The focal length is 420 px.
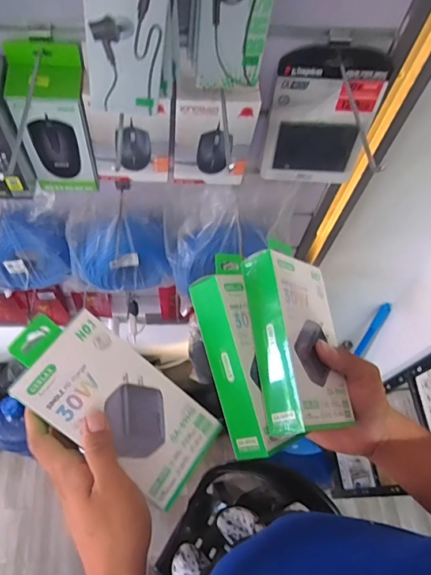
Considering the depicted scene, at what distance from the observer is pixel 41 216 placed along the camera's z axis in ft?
2.135

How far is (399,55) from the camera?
49.4cm

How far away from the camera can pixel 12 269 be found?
2.357 ft

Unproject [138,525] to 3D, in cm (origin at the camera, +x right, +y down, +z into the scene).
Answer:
(-5.9, 18.1, 30.9)

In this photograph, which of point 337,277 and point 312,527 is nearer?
point 312,527

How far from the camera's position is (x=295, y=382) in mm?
360

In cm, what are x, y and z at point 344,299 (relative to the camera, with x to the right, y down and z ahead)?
(37.0, 3.9, 124.8)

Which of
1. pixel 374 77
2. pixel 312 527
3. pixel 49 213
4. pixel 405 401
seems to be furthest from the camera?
pixel 405 401

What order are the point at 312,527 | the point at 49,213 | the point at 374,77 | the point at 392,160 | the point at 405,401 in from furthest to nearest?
the point at 405,401 > the point at 392,160 > the point at 49,213 > the point at 374,77 > the point at 312,527

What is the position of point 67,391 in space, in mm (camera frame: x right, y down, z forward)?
(-122, 86, 339)

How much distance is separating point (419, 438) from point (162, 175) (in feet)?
1.436

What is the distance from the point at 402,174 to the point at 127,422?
891 mm

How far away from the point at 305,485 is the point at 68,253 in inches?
30.10

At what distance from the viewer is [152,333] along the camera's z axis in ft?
3.627

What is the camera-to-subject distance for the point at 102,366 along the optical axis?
0.357 metres

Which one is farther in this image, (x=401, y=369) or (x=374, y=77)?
(x=401, y=369)

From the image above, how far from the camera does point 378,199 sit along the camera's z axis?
107.8 cm

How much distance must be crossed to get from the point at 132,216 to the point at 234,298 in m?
0.359

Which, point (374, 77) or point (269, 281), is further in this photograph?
point (374, 77)

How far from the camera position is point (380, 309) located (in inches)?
45.86

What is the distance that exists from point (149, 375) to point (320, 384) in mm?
154

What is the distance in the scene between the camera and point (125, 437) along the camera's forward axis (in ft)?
1.156

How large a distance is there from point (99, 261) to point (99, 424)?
0.416 m
